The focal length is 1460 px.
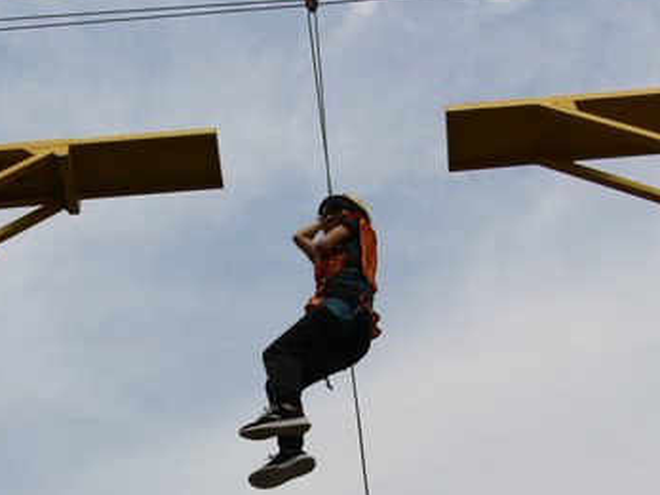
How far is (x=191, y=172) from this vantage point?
705 cm

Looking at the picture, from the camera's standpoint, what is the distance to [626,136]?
271 inches

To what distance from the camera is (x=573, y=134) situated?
275 inches

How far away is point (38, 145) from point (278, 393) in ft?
5.48

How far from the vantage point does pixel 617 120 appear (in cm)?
698

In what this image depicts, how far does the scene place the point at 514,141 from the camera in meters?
7.03

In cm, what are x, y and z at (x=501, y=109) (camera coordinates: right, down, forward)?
(80, -64, 688)

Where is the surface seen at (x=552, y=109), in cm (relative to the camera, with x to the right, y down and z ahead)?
(103, -64, 685)

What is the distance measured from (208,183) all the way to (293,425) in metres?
1.41

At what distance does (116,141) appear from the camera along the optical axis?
6.90 meters

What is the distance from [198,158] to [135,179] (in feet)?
1.09

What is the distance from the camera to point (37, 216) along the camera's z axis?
22.8 ft

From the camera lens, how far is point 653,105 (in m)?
7.03

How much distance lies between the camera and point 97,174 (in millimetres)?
7037

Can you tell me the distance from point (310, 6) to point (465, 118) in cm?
206

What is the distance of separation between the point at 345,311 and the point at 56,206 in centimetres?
148

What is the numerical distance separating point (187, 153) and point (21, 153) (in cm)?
78

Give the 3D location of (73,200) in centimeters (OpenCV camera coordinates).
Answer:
(-123, -22, 700)
